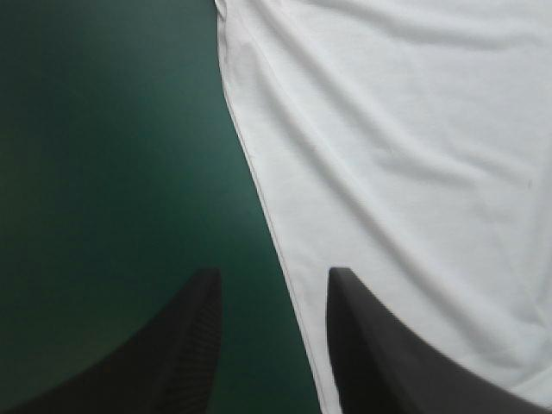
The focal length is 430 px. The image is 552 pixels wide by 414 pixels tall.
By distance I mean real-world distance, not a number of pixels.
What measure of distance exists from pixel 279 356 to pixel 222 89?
0.634 feet

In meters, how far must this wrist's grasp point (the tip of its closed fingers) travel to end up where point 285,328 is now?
0.185

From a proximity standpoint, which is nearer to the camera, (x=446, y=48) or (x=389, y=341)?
(x=389, y=341)

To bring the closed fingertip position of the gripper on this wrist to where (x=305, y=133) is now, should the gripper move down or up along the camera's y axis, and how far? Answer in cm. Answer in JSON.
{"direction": "up", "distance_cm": 7.0}

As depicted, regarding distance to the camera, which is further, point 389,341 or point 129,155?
point 129,155

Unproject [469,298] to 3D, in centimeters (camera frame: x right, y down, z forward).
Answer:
(13.5, 7.8, 29.5)

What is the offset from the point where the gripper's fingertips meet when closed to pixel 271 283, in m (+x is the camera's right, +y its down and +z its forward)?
(-0.002, 0.036, 0.177)

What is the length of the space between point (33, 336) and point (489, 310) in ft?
1.025

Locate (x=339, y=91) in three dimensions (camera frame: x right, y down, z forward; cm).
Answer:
(4.9, -6.9, 31.2)

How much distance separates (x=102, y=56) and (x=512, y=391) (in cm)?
37.3

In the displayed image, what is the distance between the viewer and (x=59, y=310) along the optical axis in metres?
0.297

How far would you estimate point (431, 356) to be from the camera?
7.5cm

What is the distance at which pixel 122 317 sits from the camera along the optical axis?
0.296 m

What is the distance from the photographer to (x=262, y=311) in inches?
11.58

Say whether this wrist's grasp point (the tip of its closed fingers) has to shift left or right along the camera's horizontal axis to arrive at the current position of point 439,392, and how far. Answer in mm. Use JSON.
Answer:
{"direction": "right", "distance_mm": 23}

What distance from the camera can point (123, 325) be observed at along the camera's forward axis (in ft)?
0.970

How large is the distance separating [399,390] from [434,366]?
11 mm

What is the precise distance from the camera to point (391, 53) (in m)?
0.316

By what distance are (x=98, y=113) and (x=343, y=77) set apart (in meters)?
0.182

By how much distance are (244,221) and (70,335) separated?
142 mm

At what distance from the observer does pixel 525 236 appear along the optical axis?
298 millimetres

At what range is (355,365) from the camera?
0.288 ft

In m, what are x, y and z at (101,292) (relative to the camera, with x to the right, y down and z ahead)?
(-0.119, 0.074, 0.298)

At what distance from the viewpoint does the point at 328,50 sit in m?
0.318
